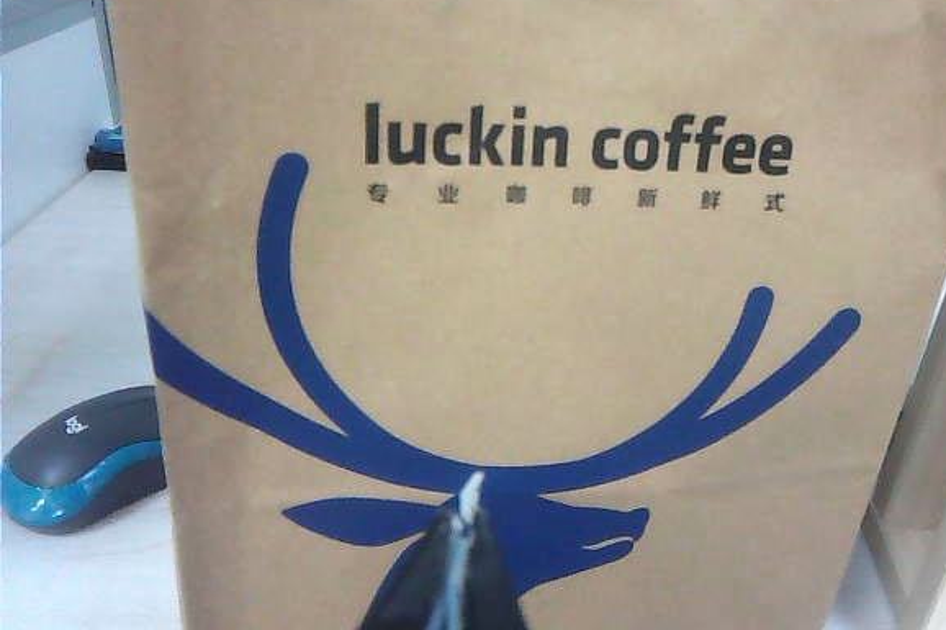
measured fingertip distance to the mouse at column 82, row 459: 0.30 meters
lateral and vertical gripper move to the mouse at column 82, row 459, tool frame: 0.19 meters left, 0.16 meters down
